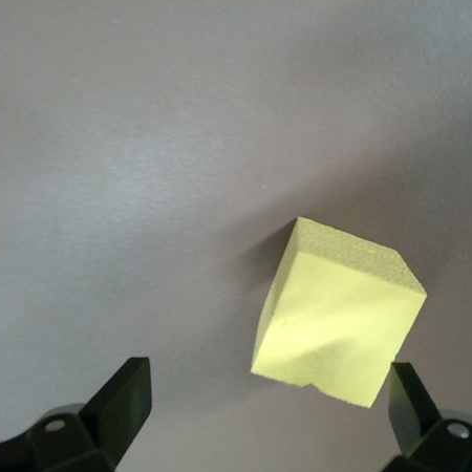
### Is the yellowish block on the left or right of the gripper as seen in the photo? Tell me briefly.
Easy: right.

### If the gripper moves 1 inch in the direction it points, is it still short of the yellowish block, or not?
no

